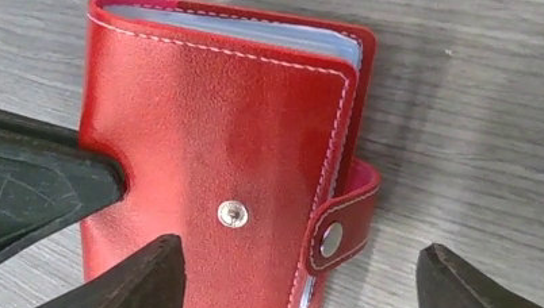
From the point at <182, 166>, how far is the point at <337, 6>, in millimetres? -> ~69mm
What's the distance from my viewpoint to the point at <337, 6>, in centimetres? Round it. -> ~18cm
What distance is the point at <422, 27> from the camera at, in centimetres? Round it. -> ~17cm
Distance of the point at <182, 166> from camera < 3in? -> no
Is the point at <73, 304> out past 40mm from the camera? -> yes
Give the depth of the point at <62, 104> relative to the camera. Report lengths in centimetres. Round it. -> ~27cm
